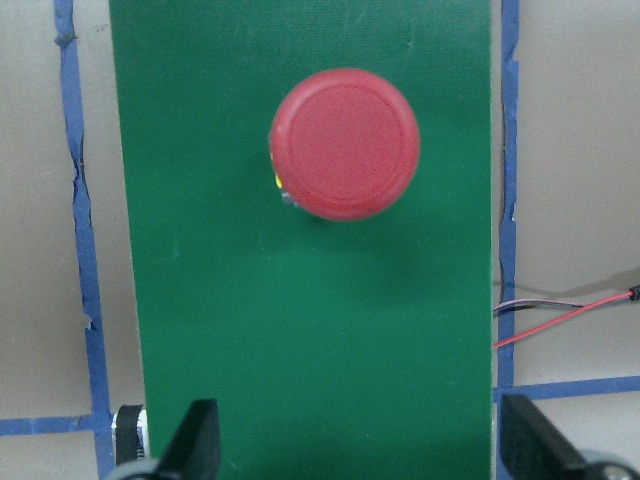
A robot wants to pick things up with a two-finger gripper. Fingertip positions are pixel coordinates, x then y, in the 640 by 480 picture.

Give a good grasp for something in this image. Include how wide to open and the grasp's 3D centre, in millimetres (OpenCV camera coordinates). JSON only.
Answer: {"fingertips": [[287, 64], [381, 231]], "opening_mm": 72, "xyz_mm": [5, -34, 178]}

